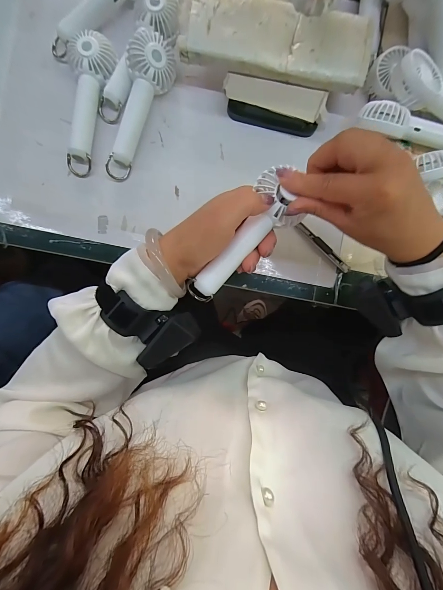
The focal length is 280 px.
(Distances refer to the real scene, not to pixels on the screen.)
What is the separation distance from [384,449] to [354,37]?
418 millimetres

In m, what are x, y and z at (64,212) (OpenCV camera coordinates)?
(-0.201, -0.106, 0.353)

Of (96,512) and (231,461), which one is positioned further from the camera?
(231,461)

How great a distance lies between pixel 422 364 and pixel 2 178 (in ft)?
1.72

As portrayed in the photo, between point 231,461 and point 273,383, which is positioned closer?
point 231,461

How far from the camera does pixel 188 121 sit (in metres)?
0.35

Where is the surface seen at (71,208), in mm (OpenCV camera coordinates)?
(-192, -110, 352)

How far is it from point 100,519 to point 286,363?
64.6 centimetres

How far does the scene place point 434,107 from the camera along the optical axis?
1.062 feet

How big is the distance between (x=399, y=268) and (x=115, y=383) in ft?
0.98

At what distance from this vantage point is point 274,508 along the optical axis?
17.4cm

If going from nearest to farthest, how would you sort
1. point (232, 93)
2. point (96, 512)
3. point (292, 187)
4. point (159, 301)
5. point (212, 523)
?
point (96, 512) → point (212, 523) → point (292, 187) → point (159, 301) → point (232, 93)

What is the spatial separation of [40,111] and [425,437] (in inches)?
23.39

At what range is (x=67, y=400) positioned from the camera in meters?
0.26

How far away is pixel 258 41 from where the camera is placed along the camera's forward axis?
0.31m

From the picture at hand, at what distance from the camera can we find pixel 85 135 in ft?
1.11

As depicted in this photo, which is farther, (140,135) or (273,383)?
(140,135)

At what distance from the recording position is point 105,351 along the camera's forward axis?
0.26 m

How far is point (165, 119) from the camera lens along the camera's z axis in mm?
353

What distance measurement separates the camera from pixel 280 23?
0.31 metres

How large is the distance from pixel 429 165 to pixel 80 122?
16.20 inches

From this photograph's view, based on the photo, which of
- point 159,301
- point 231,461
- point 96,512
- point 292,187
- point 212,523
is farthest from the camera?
point 159,301

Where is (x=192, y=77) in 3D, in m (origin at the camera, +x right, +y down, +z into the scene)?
(-0.038, -0.284, 0.359)
